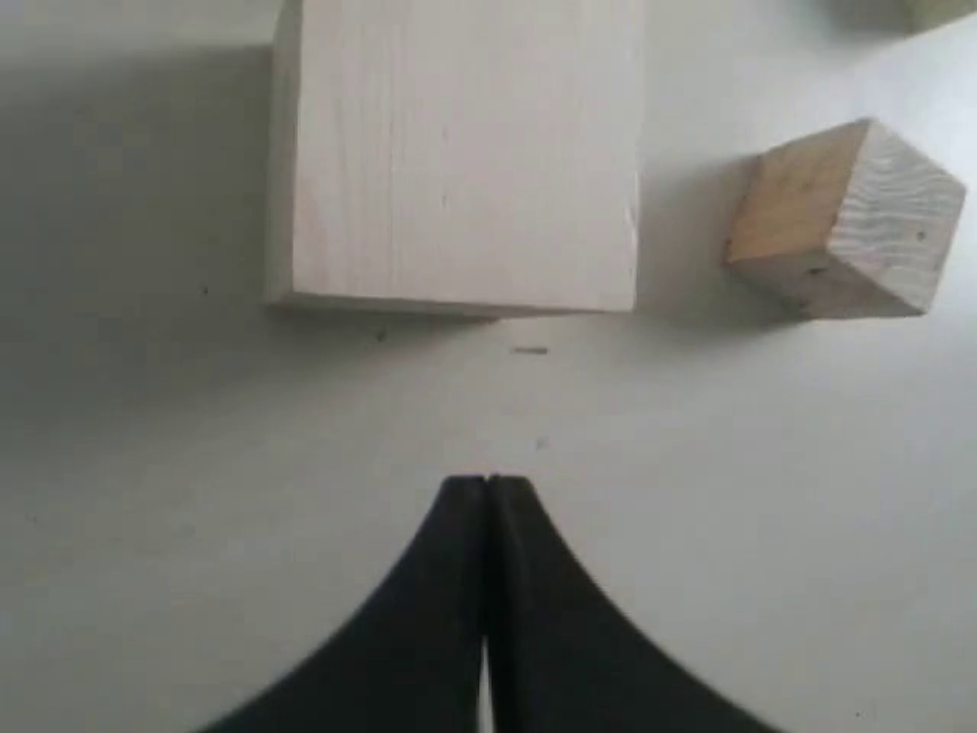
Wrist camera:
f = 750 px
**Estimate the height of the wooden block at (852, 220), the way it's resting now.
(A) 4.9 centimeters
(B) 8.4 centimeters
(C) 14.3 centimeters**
(A) 4.9 centimeters

